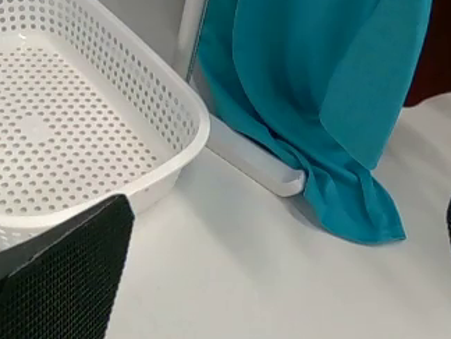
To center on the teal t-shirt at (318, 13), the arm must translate right.
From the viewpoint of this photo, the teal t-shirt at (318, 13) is five hundred thirty-three millimetres away.
